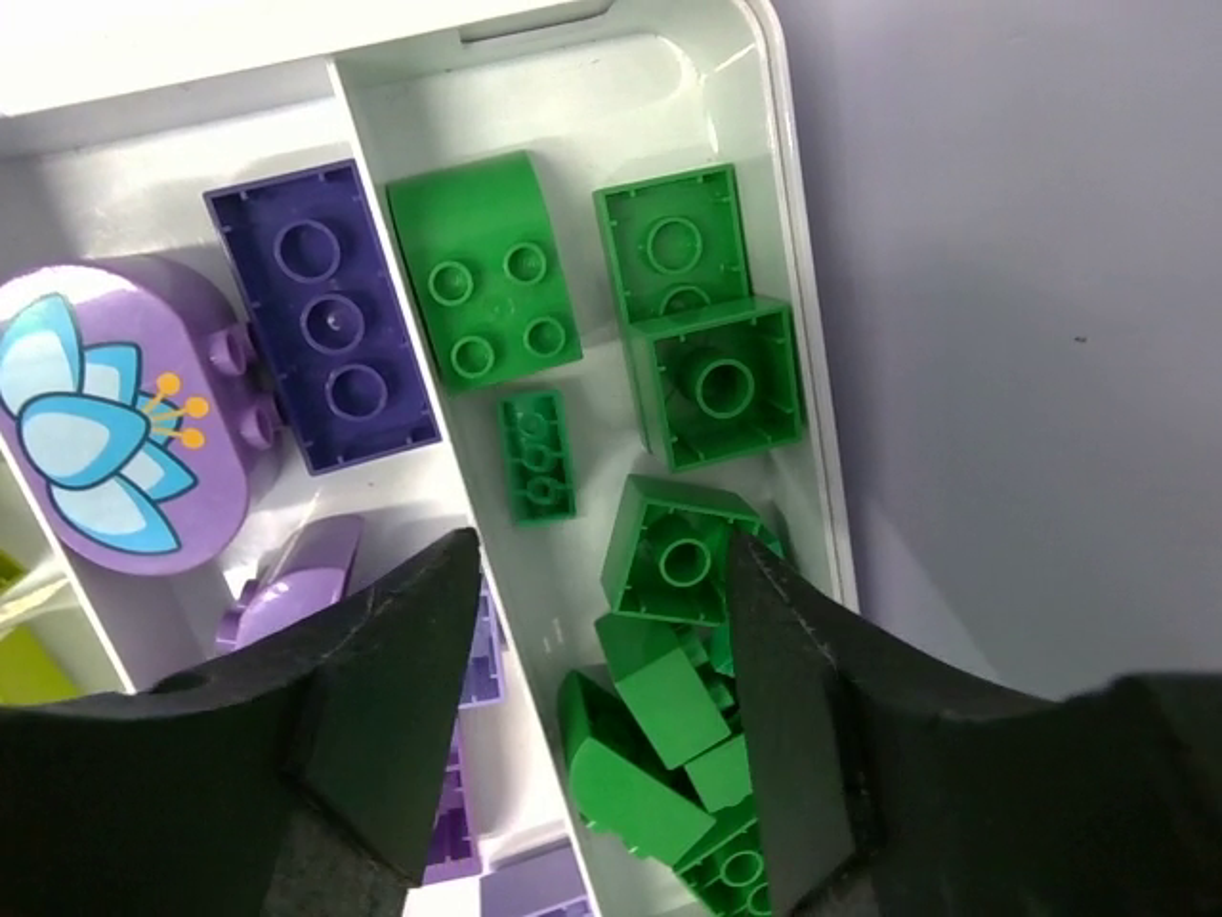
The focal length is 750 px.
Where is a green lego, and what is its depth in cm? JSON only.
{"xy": [472, 228], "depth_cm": 15.9}
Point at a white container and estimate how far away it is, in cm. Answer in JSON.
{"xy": [621, 90], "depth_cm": 17.2}
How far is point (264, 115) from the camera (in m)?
0.16
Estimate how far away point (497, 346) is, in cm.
16.8
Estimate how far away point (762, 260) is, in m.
0.17
